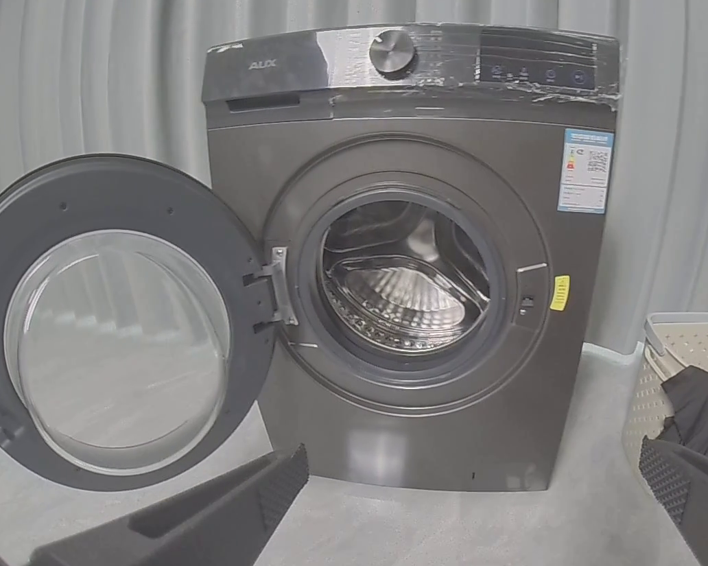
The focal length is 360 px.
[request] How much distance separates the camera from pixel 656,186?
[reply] 75.7 centimetres
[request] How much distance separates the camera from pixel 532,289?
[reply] 46.8 centimetres
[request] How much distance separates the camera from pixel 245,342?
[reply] 55.4 centimetres
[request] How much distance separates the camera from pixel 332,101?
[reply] 45.0 centimetres
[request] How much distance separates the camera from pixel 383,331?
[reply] 74.7 centimetres
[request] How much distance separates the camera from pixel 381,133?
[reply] 45.3 centimetres
